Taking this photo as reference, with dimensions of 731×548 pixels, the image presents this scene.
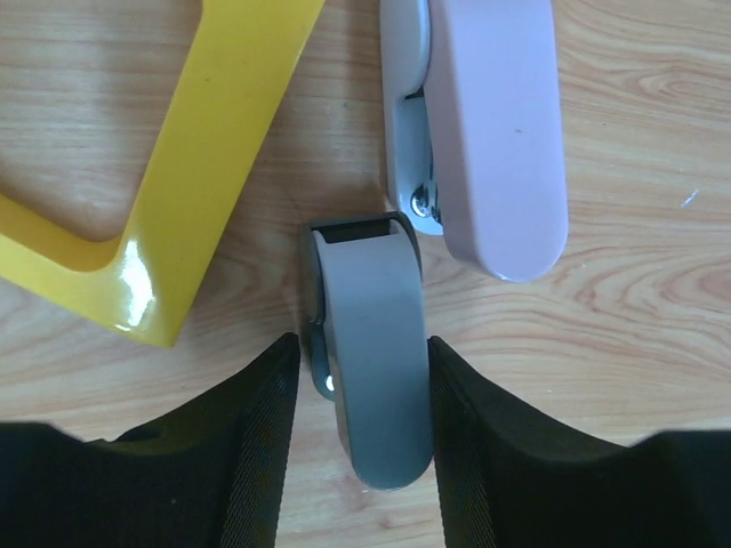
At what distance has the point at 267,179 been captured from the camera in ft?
0.412

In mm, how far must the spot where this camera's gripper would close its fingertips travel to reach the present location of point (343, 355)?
37

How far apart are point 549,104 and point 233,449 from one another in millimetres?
82

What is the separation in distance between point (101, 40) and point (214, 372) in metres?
0.093

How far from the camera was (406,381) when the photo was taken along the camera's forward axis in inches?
4.61

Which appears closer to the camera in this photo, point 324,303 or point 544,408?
point 324,303

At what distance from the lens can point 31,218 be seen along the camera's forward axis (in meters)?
0.110

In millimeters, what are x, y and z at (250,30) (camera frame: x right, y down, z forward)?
(-22, -47, 94)

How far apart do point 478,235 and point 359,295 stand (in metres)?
0.031

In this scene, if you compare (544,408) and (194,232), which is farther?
(544,408)

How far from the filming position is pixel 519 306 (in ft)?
0.559

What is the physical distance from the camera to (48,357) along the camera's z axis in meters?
0.133

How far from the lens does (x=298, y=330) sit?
151 millimetres

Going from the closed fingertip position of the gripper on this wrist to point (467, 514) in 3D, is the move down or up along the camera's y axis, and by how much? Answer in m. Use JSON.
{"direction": "down", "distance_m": 0.021}

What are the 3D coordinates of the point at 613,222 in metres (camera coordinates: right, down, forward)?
(0.082, -0.017, 0.163)

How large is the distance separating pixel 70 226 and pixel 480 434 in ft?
0.342

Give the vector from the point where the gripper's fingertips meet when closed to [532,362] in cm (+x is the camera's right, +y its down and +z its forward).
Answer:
(6.5, 1.4, 3.7)

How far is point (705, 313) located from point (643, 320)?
0.032m

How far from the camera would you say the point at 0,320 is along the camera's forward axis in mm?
124

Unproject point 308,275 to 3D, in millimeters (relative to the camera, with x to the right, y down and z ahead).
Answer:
(-15, 0, 132)

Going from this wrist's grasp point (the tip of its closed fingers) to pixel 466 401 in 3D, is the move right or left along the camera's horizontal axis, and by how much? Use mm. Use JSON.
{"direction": "right", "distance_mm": 20}

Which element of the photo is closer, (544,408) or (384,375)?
(384,375)

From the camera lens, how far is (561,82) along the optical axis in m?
0.135

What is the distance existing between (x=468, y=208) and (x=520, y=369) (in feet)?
0.362

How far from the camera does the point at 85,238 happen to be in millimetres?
119
